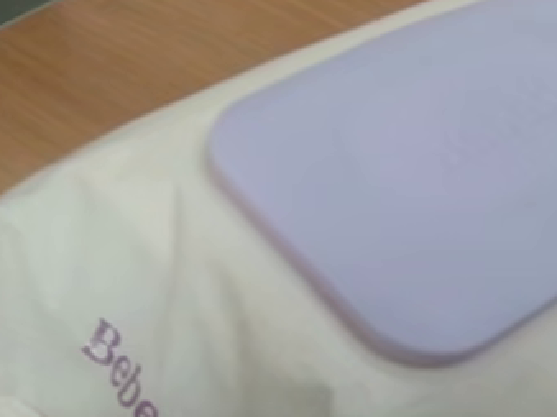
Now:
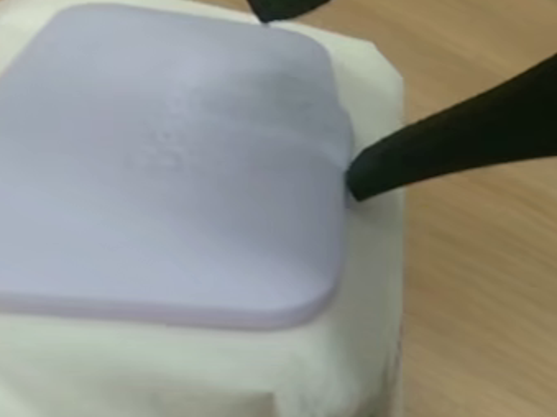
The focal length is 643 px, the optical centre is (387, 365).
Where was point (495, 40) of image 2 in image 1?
out of view
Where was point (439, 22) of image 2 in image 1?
out of view
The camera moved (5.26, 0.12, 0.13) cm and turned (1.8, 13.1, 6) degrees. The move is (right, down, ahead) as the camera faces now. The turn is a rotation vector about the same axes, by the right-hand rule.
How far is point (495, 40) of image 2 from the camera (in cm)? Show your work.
Same point in image 1: out of view, so can't triangulate
Estimated depth ≈ 36.9 cm
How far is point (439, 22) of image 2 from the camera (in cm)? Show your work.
Same point in image 1: out of view, so can't triangulate
Estimated depth ≈ 36.0 cm
